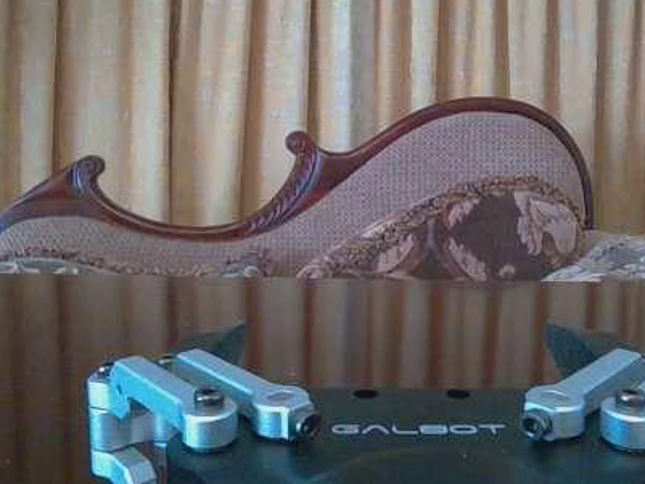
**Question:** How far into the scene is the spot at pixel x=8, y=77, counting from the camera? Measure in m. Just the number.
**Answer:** 2.20

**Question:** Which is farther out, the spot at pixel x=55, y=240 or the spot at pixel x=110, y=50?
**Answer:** spot at pixel x=110, y=50

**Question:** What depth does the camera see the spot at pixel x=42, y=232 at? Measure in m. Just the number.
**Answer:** 1.67

